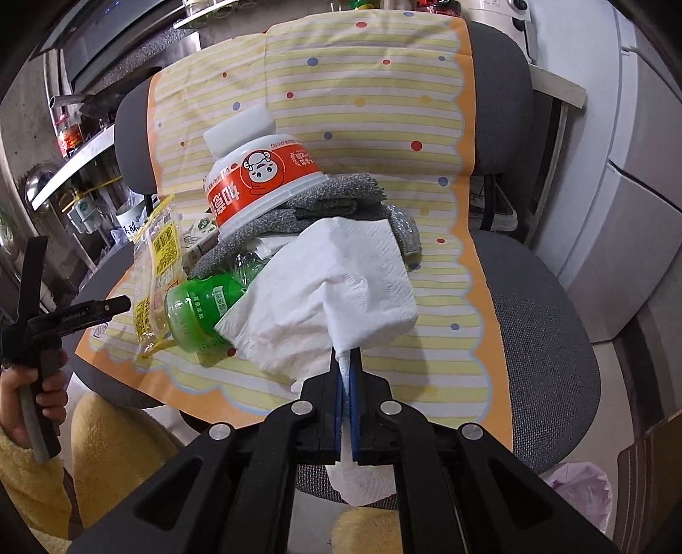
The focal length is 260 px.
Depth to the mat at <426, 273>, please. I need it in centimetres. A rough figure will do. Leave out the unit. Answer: 31
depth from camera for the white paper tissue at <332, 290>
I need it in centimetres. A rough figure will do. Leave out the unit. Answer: 13
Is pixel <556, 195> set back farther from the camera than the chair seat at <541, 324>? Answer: yep
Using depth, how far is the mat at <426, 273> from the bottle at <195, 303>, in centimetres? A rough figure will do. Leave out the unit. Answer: 25
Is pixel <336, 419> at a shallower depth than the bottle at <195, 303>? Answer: yep
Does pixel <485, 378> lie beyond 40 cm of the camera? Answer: nope
